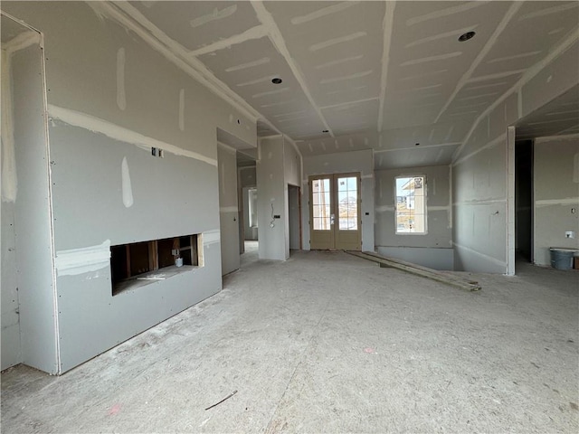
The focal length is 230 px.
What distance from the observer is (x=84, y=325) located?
190 centimetres

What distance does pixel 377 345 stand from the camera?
6.77ft

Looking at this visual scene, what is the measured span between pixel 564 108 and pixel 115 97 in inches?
225

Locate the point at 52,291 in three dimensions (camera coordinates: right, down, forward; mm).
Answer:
(-1800, 566, 1740)

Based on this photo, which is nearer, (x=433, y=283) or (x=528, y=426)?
(x=528, y=426)

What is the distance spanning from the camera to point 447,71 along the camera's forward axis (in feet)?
10.8

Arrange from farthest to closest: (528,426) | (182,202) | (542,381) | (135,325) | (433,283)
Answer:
(433,283)
(182,202)
(135,325)
(542,381)
(528,426)

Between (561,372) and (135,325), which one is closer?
(561,372)

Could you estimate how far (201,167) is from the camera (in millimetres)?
3172

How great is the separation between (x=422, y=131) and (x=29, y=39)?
680 centimetres

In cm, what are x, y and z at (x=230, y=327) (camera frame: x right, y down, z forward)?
(-63, 118, 244)

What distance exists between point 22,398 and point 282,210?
15.4 ft

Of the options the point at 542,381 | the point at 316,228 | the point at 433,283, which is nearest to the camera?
the point at 542,381

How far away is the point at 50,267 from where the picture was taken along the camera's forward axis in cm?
173

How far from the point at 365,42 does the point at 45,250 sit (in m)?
3.66

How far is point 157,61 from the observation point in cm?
257

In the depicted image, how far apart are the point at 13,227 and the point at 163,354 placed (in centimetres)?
158

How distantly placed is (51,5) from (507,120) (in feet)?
19.8

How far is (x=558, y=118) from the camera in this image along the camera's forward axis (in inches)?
147

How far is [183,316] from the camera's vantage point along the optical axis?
274 centimetres

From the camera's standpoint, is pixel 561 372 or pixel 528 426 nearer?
pixel 528 426

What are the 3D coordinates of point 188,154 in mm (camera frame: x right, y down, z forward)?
(-1306, -814, 2973)

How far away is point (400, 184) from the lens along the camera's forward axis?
8.20 m
